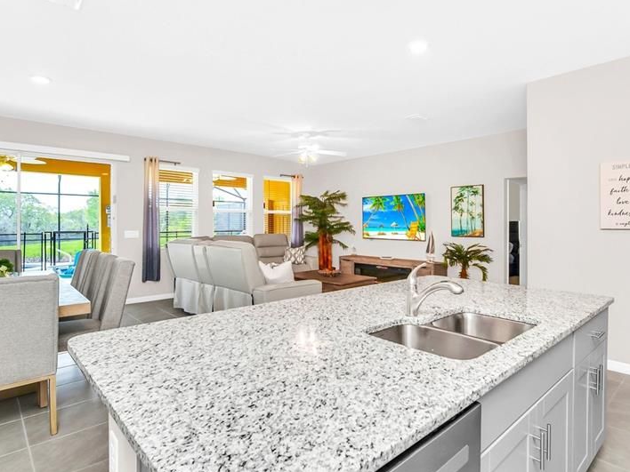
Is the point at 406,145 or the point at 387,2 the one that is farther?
the point at 406,145

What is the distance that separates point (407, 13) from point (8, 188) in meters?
5.25

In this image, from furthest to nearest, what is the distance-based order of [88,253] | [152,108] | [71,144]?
[71,144] → [152,108] → [88,253]

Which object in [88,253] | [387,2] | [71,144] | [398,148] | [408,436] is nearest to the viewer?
[408,436]

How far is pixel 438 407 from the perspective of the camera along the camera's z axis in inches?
30.6

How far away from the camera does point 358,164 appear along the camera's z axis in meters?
7.35

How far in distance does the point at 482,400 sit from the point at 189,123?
496 cm

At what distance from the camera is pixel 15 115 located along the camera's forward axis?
479cm

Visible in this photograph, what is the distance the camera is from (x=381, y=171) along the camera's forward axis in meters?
6.95

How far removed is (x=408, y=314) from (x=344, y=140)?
4.64 metres

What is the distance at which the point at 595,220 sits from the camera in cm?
294

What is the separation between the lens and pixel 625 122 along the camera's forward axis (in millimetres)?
2780

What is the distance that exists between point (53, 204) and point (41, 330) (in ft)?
15.1

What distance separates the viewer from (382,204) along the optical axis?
688 centimetres

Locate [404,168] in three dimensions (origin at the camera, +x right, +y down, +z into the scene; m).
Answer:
(1.59, -1.19, 6.59)

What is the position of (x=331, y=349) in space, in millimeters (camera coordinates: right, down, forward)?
(55, 343, 1158)

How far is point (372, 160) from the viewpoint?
710 cm

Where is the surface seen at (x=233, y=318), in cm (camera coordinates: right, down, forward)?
(-31, 33, 154)

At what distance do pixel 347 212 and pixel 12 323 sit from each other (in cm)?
595

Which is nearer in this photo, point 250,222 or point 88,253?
point 88,253

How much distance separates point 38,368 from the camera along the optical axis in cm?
224

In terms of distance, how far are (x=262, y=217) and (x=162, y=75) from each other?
4122 mm

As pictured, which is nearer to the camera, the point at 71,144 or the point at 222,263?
the point at 222,263
